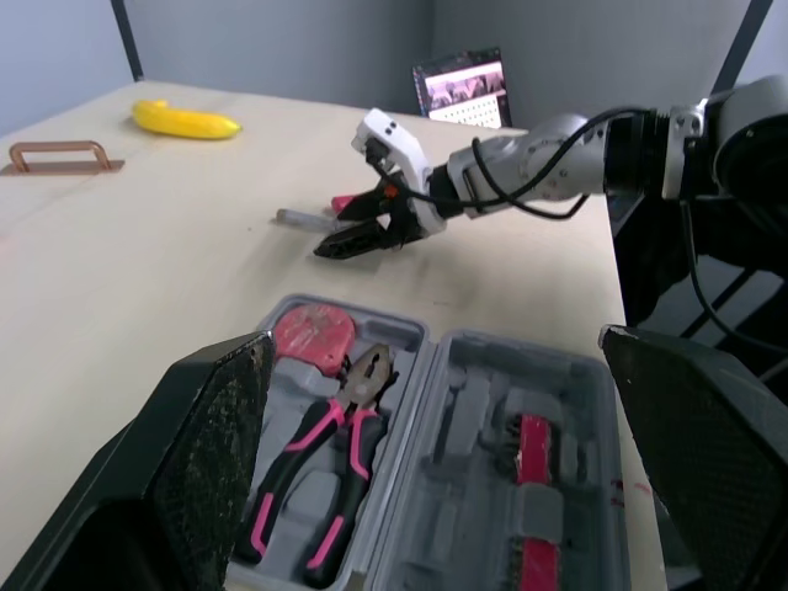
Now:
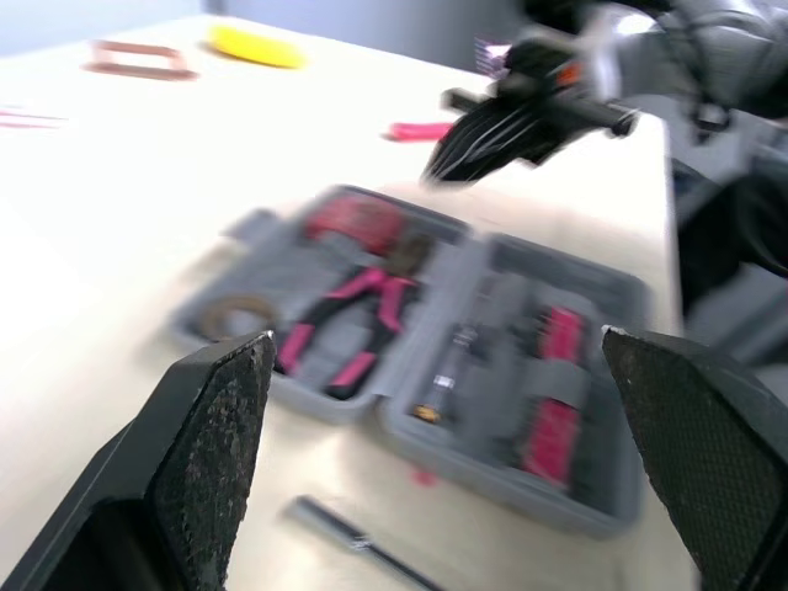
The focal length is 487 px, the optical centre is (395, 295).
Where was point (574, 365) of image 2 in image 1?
[549, 487]
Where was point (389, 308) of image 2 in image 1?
[356, 451]
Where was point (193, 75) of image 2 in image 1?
[119, 165]
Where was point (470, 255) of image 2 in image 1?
[431, 361]
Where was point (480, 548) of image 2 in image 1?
out of view
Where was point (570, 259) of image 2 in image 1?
[531, 349]
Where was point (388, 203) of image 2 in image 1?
[341, 310]
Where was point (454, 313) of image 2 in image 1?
[422, 442]
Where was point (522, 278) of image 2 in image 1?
[486, 380]
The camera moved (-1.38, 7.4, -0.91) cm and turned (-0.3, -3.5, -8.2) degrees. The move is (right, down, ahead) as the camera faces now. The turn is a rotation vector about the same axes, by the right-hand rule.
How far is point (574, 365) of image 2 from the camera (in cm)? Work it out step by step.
In image 1: (549, 487)
Lens distortion: small
With the camera's turn undone = (549, 487) rotated by (0.3, 3.5, 8.2) degrees = (552, 510)
Shift in y = 510 − 365 = 145 px
Pixels from centre = 510 − 295 = 215 px
Depth = (focal length × move down − pixels from centre × move ahead) / shift = (487 × 7.4 − 215 × (-0.91)) / 145 = (3603.8 − (-195.65)) / 145 = 3799.45 / 145 = 26.2 cm
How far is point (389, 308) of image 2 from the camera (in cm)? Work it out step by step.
In image 1: (356, 451)
Lens distortion: small
With the camera's turn undone = (356, 451) rotated by (0.3, 3.5, 8.2) degrees = (364, 443)
Shift in y = 443 − 308 = 135 px
Pixels from centre = 443 − 295 = 148 px
Depth = (focal length × move down − pixels from centre × move ahead) / shift = (487 × 7.4 − 148 × (-0.91)) / 135 = (3603.8 − (-134.68)) / 135 = 3738.48 / 135 = 27.7 cm
